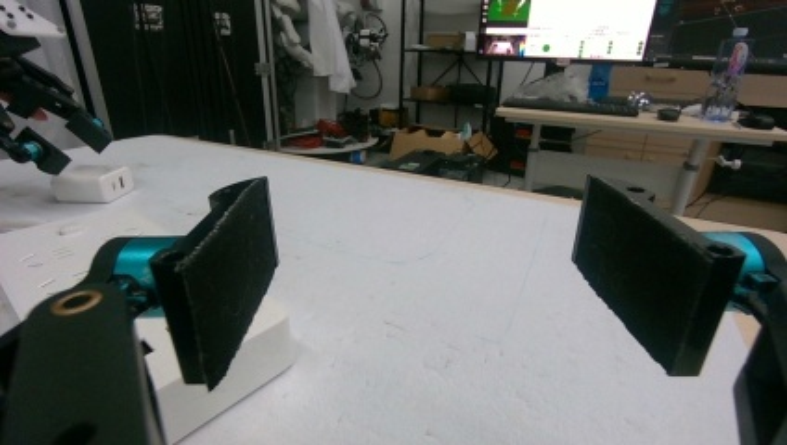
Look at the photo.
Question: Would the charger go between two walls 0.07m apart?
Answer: Yes.

